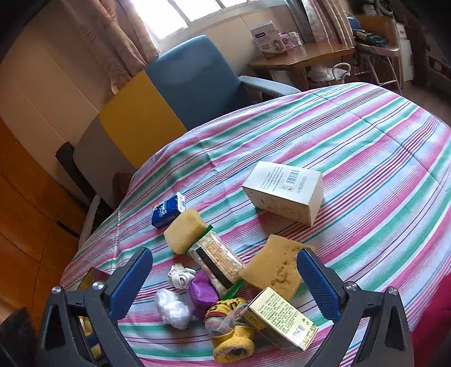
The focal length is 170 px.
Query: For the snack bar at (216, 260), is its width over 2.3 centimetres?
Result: yes
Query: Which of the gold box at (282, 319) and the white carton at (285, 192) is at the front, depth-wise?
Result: the gold box
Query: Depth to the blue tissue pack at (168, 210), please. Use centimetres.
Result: 32.2 centimetres
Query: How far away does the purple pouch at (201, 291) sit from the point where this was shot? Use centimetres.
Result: 18.2 centimetres
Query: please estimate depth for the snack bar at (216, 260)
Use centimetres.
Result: 21.6 centimetres
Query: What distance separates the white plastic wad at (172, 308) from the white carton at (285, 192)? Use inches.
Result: 8.0 inches
